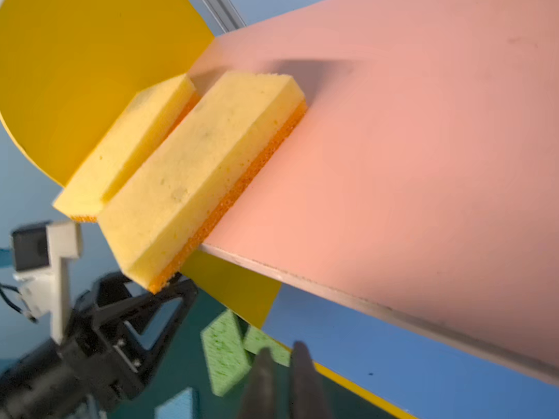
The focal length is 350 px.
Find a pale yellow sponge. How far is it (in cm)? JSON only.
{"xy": [167, 207], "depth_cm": 16.6}
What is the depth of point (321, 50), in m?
0.223
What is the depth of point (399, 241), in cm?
11.4
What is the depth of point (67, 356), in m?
0.260
